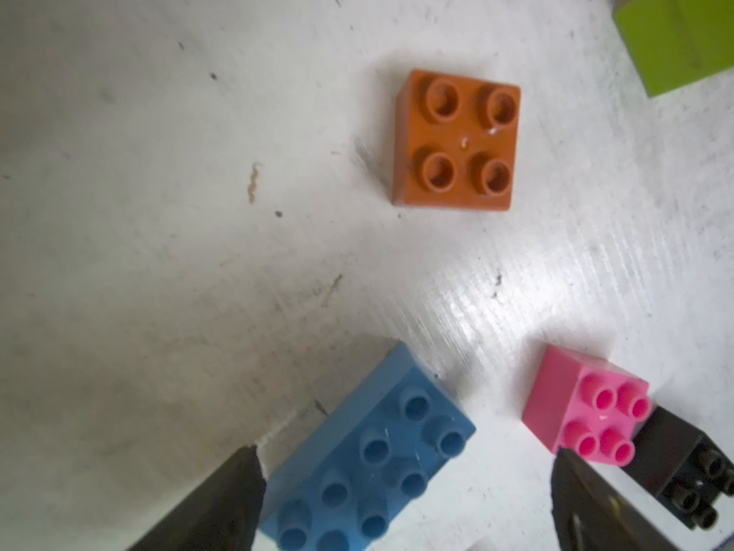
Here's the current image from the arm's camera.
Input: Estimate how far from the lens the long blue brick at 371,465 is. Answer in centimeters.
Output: roughly 9.3cm
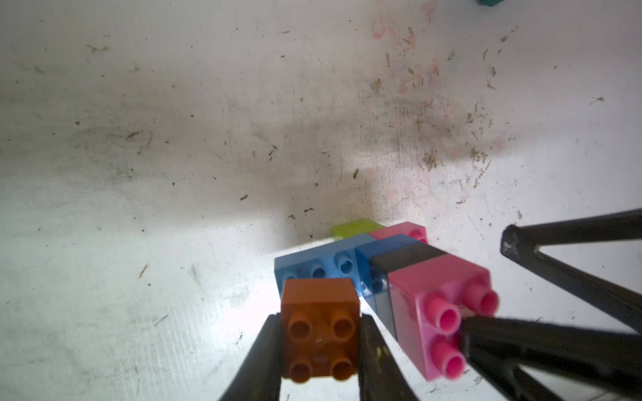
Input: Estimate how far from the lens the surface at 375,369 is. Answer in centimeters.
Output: roughly 6.7cm
